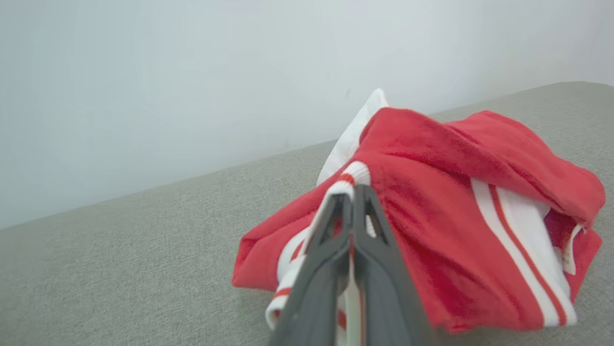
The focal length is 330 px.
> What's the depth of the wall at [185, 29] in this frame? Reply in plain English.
Seen from the camera, the wall at [185, 29] lies at a depth of 420 mm.
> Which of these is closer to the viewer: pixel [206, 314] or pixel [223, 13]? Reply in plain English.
Between pixel [206, 314] and pixel [223, 13], the lens is nearest to pixel [206, 314].
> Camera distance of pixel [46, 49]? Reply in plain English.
Relative to the camera, pixel [46, 49] sits at a depth of 386 mm.
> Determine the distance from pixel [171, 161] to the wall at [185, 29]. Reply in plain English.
The distance from pixel [171, 161] to the wall at [185, 29] is 181 mm.
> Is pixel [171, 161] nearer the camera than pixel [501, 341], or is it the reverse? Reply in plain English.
In the depth comparison of pixel [171, 161] and pixel [501, 341], the closer one is pixel [501, 341].
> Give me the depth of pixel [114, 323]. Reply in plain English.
Pixel [114, 323] sits 206 mm from the camera.
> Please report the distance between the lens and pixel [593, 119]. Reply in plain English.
Measured from the camera, pixel [593, 119] is 391 mm away.
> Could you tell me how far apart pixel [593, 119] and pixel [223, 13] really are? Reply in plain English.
From pixel [593, 119] to pixel [223, 13] it is 507 mm.
